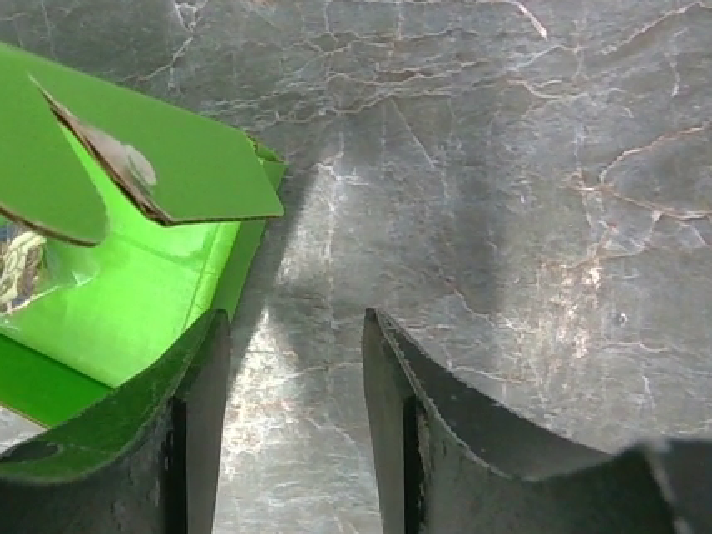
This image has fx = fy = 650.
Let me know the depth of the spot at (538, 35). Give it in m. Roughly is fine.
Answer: ~0.15 meters
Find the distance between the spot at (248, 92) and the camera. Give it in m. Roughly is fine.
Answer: ~0.17 meters
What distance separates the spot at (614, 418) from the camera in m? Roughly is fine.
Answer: ~0.16 meters
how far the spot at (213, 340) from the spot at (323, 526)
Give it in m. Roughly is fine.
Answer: ~0.08 meters
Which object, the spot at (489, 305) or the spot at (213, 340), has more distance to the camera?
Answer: the spot at (489, 305)
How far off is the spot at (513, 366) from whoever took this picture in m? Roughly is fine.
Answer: ~0.16 meters
